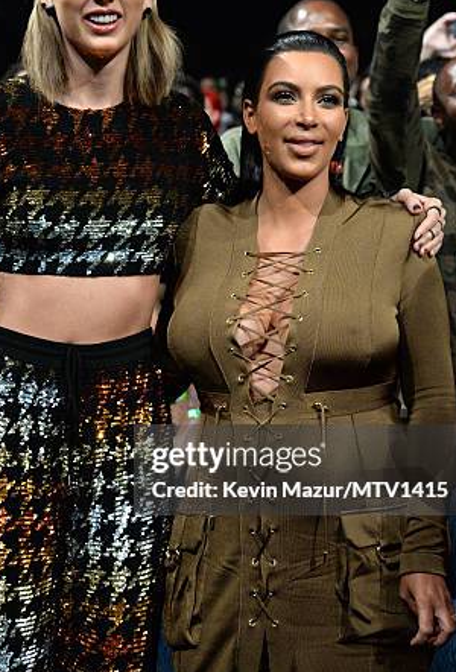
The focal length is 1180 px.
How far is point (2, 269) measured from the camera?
1.87m

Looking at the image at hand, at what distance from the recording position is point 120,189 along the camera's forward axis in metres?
1.88

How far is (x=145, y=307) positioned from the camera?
6.23ft

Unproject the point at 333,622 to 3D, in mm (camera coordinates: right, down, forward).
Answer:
(151, 410, 1697)

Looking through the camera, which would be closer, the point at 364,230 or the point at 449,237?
the point at 364,230

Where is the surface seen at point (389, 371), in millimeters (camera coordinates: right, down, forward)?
(239, 53, 1744)

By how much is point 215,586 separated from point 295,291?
454 millimetres

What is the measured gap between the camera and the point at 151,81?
1.96m

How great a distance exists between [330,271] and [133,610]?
2.01 feet

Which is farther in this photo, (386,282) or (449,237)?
(449,237)

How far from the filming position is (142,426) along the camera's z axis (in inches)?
73.1

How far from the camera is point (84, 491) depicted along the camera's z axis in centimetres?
184

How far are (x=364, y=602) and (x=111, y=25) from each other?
961mm

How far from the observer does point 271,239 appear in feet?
5.97

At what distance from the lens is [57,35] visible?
1.91 m

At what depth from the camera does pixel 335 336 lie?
1.70 meters

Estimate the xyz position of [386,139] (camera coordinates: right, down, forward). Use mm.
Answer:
(355, -440, 2631)

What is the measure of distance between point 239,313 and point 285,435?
195 mm

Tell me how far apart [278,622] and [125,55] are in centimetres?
93

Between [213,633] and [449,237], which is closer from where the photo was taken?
[213,633]

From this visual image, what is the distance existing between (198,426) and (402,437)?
0.32 metres
